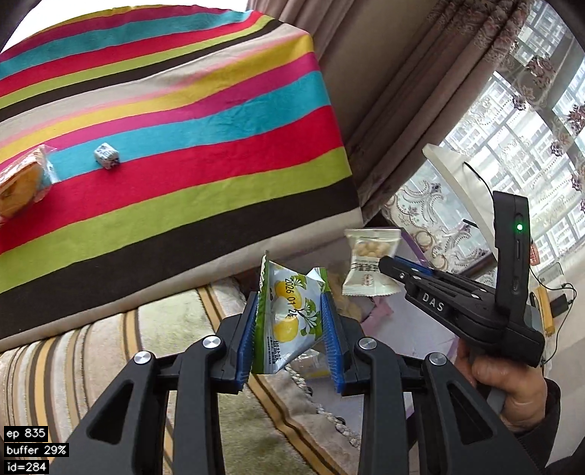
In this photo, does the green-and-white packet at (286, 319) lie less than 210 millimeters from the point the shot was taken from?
yes
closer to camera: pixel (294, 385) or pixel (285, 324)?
pixel (285, 324)
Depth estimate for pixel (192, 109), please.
294 millimeters
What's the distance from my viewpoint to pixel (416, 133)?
625 millimeters
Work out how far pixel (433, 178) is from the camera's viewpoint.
922 millimeters
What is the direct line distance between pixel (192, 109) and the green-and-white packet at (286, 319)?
336 millimeters
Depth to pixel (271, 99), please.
309 millimeters
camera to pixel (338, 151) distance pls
306 millimeters
